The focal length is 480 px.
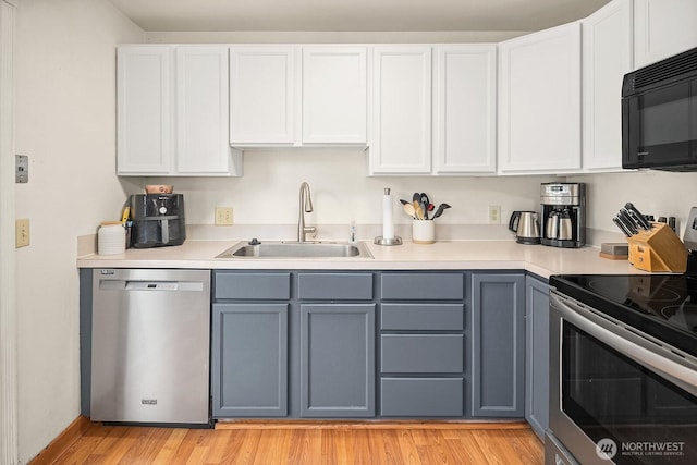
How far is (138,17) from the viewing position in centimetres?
282

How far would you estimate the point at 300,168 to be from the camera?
3068 mm

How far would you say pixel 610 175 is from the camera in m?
2.65

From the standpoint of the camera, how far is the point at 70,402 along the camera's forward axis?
2.26m

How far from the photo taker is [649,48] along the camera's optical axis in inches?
75.2

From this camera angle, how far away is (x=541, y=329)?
2.14 metres

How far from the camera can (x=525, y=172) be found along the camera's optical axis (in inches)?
103

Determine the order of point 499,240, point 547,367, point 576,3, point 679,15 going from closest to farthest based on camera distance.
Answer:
1. point 679,15
2. point 547,367
3. point 576,3
4. point 499,240

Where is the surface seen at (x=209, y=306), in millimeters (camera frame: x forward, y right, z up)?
(2330, -675, -360)

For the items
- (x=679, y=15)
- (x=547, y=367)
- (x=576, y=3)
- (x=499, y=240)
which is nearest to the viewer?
(x=679, y=15)

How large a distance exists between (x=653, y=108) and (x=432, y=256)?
115cm

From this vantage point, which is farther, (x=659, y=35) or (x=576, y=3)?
(x=576, y=3)

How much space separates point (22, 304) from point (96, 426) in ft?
2.72

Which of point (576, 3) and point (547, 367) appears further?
point (576, 3)

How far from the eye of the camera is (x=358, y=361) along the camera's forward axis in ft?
7.73

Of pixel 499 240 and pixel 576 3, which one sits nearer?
pixel 576 3

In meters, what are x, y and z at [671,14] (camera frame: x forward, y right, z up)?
(1.79, 1.21, 0.81)

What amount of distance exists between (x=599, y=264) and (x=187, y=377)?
2020 millimetres

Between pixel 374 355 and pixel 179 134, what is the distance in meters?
1.64

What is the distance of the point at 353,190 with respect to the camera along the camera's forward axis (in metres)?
3.08

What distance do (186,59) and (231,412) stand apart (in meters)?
1.93

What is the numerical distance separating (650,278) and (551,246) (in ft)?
3.12

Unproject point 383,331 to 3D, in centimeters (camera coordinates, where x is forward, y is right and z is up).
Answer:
(236, 17, -49)
